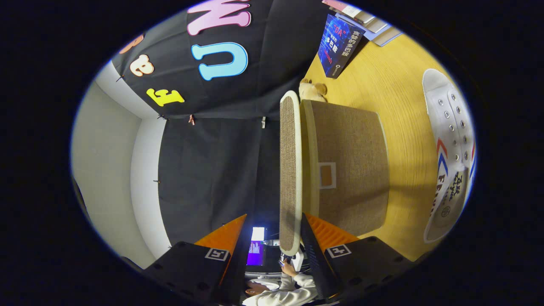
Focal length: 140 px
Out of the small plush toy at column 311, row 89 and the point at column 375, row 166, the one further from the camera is the small plush toy at column 311, row 89.
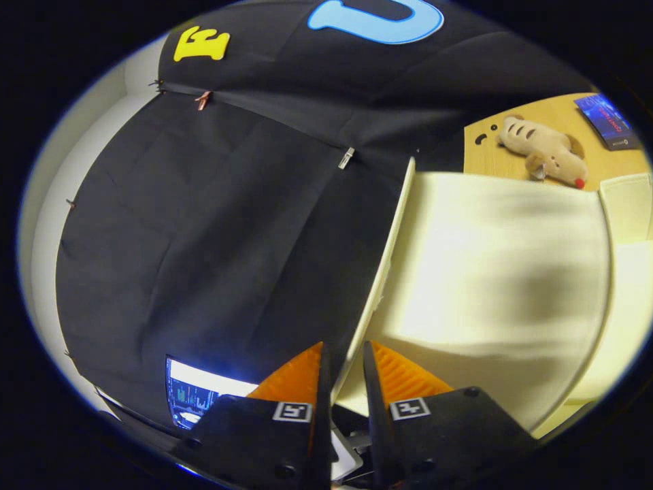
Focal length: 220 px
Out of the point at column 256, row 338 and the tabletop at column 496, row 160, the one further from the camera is the point at column 256, row 338.
